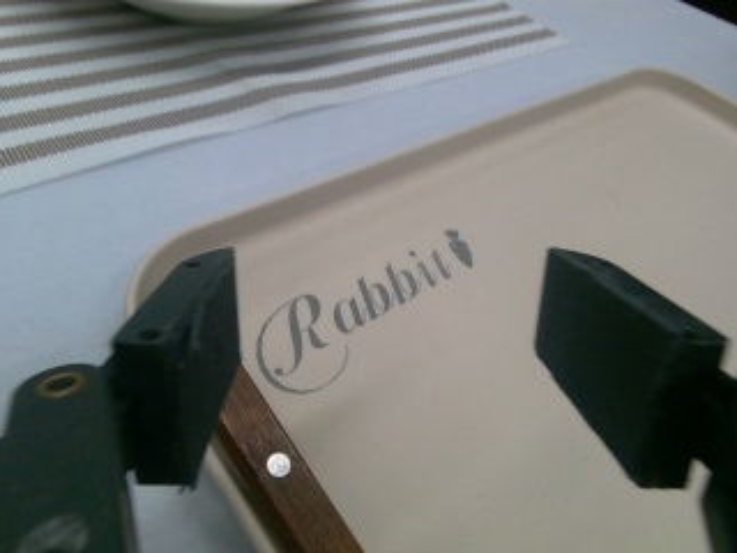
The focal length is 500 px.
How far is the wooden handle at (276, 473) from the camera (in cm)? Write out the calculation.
True size ≈ 1.3 cm
Edges: (251, 490), (299, 459)
Size in pixels = √((299 − 251)² + (490 − 459)²) = 57 px
Depth = focal length × true size / size in pixels = 500 × 1.3 / 57 = 11.4 cm
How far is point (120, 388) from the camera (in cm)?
6.9
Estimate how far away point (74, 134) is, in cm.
21.0
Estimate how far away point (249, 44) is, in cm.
28.5
